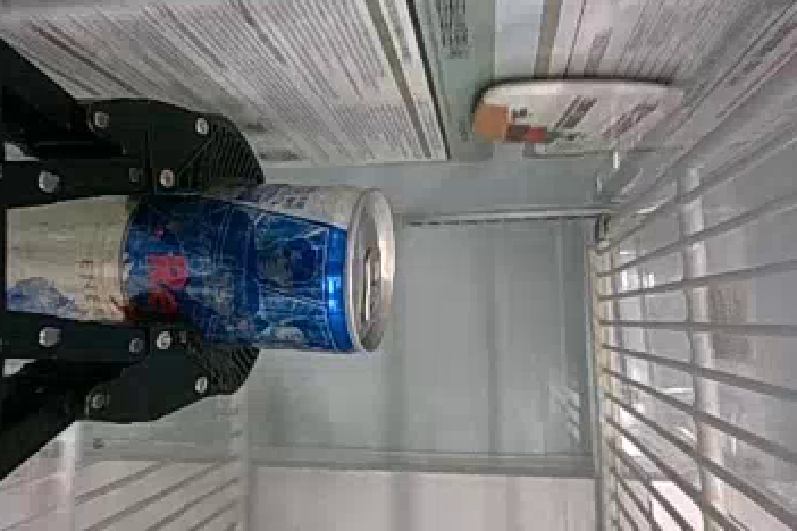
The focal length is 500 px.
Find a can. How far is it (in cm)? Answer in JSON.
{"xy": [262, 262], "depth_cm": 13.2}
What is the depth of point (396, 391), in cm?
39.1
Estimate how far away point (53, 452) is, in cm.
22.2
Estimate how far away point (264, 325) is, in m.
0.137
